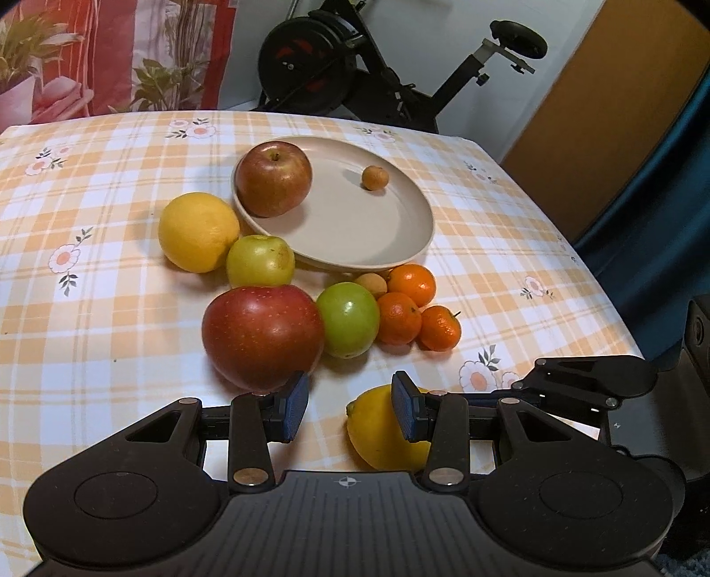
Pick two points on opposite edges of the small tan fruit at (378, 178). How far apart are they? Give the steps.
Actual size: about 3.1 cm
Endpoints: (360, 178), (389, 178)
Size in pixels = 389 - 360 = 29 px
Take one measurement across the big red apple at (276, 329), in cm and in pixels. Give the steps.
Actual size: about 6.6 cm
Endpoints: (209, 358), (319, 312)
Size in pixels = sqrt((319 - 209)^2 + (358 - 312)^2) = 119 px
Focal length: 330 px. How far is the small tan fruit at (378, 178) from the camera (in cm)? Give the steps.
Distance = focal length * actual size / size in pixels = 330 * 3.1 / 29 = 35.3 cm
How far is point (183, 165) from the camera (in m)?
0.29
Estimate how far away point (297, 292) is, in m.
0.18
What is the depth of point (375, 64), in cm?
101.4
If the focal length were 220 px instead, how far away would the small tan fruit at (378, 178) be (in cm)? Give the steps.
Distance = focal length * actual size / size in pixels = 220 * 3.1 / 29 = 23.5 cm
